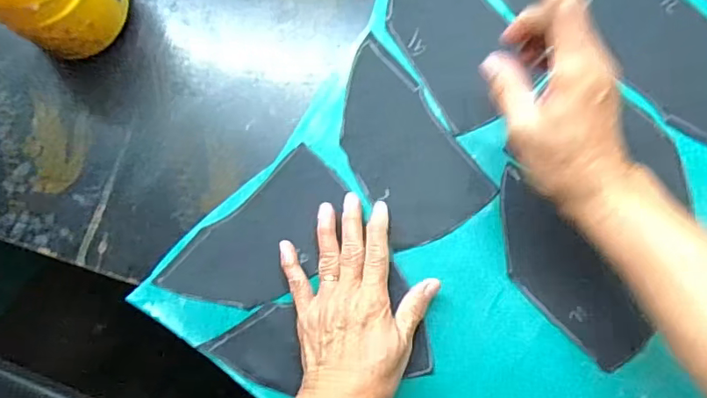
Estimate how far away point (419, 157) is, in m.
0.452
